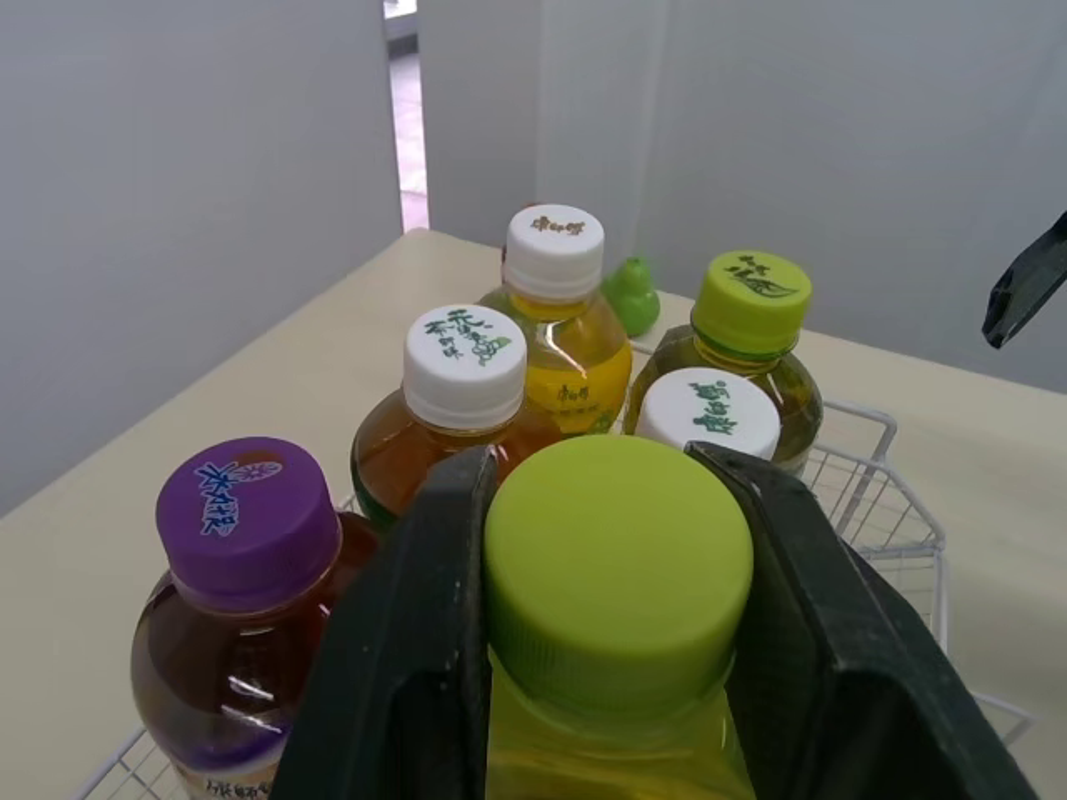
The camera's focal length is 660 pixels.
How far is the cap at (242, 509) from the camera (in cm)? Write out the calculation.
True size ≈ 3.5 cm
Edges: (220, 443), (275, 608)
Size in the image = √((275 − 220)² + (608 − 443)²) = 174 px
Depth = focal length × true size / size in the image = 660 × 3.5 / 174 = 13.3 cm
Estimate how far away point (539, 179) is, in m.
0.928
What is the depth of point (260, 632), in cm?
13.3
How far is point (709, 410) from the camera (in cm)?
14.8
